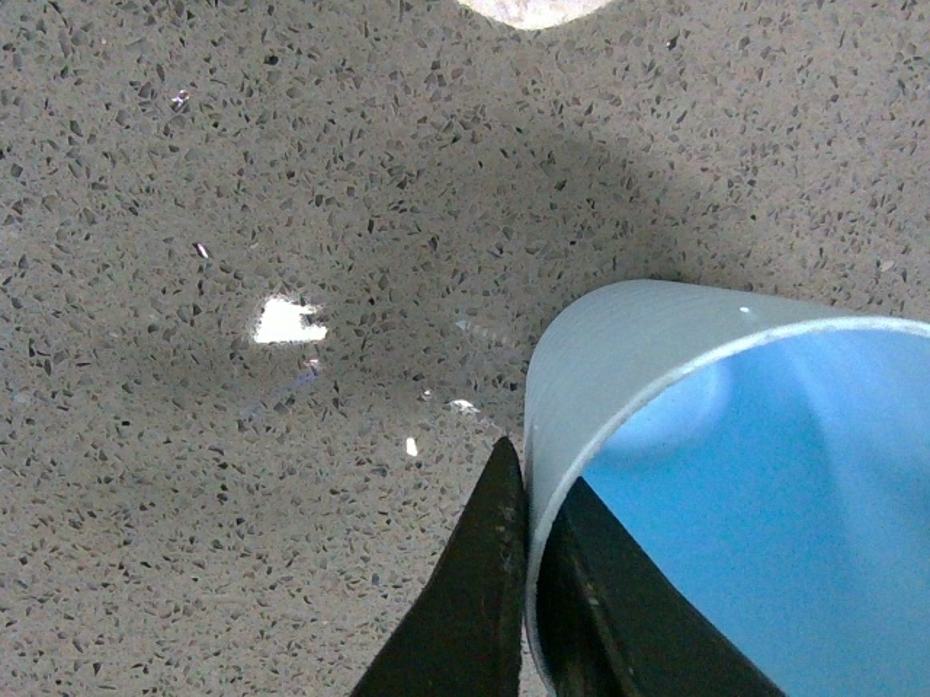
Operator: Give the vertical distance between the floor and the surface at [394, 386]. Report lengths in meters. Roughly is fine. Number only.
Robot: 0.00
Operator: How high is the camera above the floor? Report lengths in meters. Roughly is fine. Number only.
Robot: 0.14
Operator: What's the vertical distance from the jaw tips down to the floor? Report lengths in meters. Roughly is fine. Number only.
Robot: 0.05
